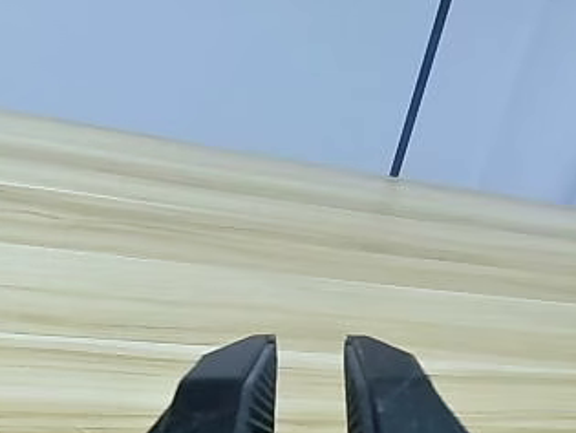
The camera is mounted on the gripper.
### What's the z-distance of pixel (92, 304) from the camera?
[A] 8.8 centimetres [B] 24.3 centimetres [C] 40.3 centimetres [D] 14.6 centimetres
C

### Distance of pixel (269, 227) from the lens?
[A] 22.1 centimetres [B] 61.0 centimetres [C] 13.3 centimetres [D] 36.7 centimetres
B

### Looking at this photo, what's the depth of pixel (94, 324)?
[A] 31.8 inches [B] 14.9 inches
B

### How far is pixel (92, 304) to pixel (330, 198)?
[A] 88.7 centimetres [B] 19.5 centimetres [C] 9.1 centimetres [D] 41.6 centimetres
D

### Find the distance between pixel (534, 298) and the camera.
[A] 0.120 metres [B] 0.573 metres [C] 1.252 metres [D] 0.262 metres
B

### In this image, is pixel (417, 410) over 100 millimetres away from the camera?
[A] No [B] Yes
A

